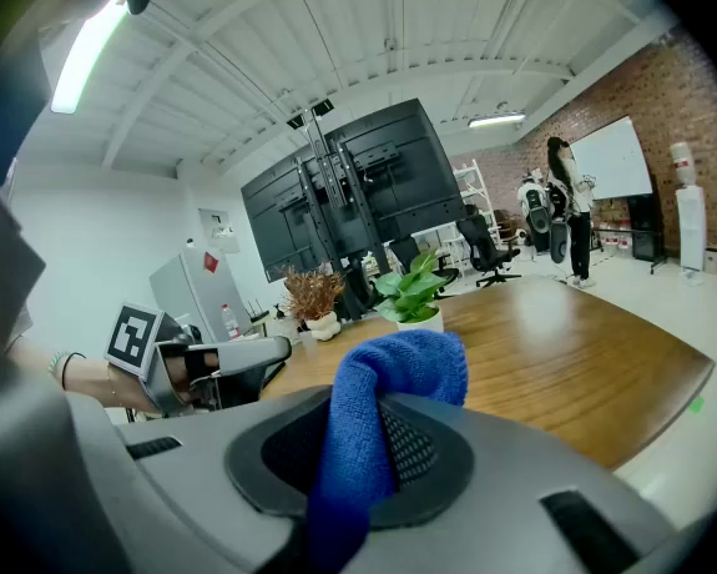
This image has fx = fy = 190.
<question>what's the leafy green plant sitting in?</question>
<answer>a white pot</answer>
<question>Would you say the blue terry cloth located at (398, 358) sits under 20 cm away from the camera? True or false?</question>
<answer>True.</answer>
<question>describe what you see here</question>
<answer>A gripper holds a blue cloth near a wooden table with potted plants on it, with a large screen seen from behind, office chairs and a person in the background.</answer>
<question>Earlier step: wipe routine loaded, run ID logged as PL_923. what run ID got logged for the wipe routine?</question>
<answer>PL_923</answer>
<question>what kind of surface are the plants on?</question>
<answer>They're on a brown wooden tabletop.</answer>
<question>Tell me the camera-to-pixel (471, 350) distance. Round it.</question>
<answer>32 cm.</answer>
